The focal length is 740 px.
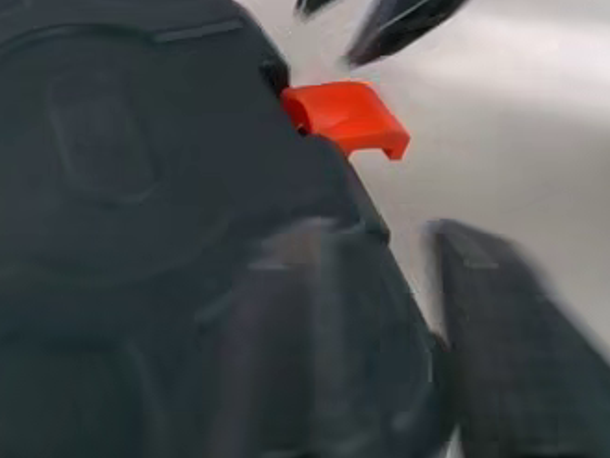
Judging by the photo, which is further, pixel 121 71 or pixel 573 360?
pixel 121 71

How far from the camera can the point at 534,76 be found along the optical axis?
31.9cm

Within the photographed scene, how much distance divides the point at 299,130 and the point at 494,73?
0.433ft

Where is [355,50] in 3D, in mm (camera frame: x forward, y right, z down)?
(249, 17, -61)

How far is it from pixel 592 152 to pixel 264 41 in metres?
0.15

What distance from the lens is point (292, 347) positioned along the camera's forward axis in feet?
0.23

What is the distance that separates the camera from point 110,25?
226 mm

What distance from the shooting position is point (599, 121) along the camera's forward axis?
306 millimetres

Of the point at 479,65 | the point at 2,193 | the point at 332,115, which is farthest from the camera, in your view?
the point at 479,65

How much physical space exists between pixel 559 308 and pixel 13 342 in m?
0.12

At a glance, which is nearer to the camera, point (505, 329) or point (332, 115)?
point (505, 329)

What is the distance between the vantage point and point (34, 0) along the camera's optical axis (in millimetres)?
228

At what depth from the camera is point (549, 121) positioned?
0.986ft

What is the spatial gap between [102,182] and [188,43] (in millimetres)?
60

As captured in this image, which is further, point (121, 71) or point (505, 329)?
point (121, 71)

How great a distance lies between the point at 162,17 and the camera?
231 mm

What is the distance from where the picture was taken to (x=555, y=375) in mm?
67

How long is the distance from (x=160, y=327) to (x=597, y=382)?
0.355 ft

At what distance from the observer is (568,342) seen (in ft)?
0.23

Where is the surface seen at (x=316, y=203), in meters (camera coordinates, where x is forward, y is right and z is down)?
(0.173, 0.003, -0.006)

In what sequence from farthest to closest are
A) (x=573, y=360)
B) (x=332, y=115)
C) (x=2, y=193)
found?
(x=332, y=115)
(x=2, y=193)
(x=573, y=360)

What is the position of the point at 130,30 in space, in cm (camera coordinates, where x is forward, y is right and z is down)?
(22.5, -5.4, -6.1)

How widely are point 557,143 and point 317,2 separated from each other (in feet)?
0.37
